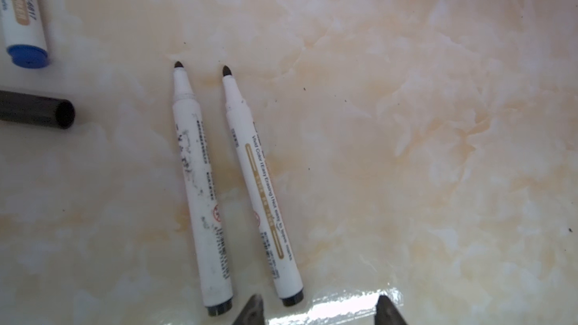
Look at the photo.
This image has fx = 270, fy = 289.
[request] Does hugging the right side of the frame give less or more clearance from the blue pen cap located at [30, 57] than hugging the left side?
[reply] more
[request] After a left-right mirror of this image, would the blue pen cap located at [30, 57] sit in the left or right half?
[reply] right
